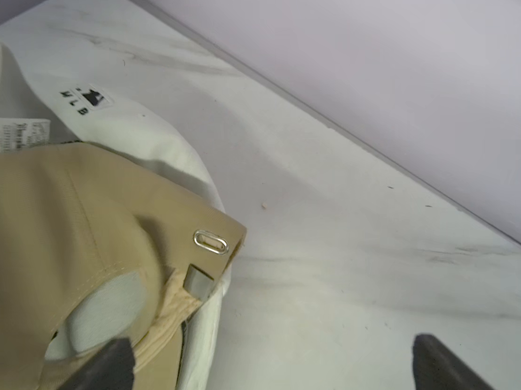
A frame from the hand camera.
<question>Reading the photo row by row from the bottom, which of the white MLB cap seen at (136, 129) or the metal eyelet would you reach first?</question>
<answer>the metal eyelet</answer>
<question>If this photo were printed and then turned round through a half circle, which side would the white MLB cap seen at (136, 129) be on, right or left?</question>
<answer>right</answer>
